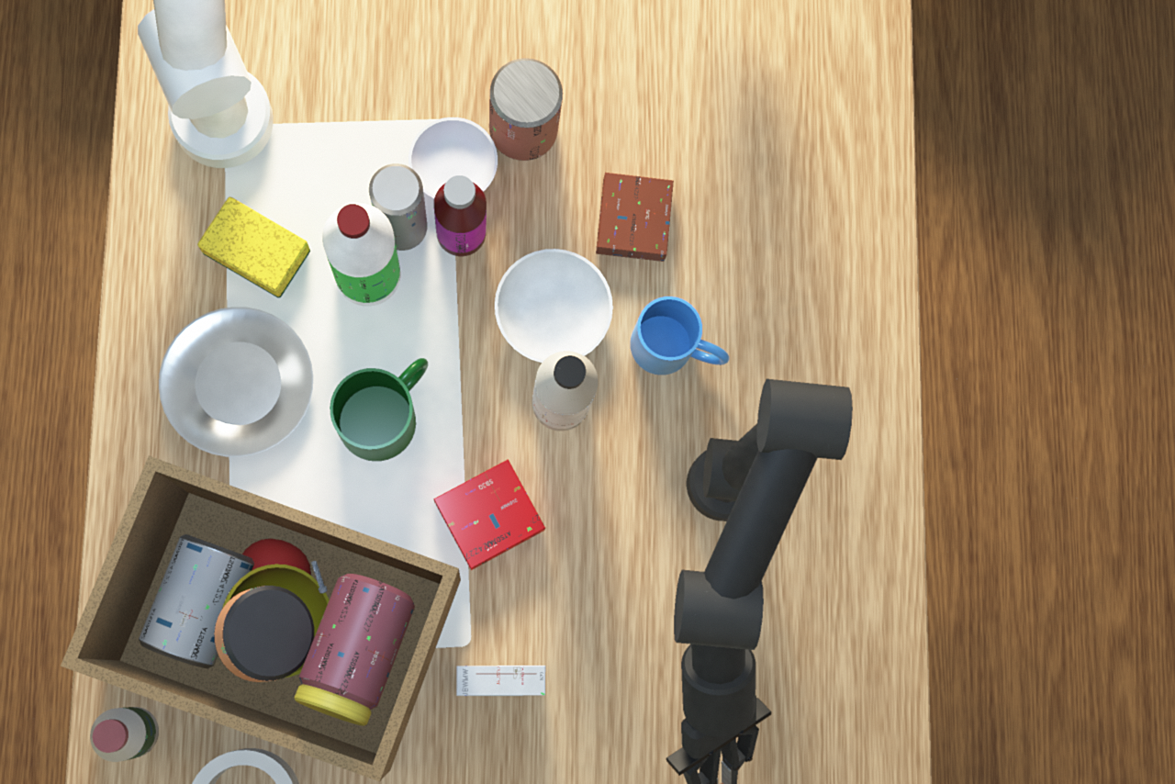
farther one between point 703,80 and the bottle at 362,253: Point 703,80
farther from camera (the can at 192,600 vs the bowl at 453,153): The bowl
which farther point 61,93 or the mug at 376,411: Point 61,93
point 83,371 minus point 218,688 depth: 2.2ft
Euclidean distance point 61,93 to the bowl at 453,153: 3.0ft
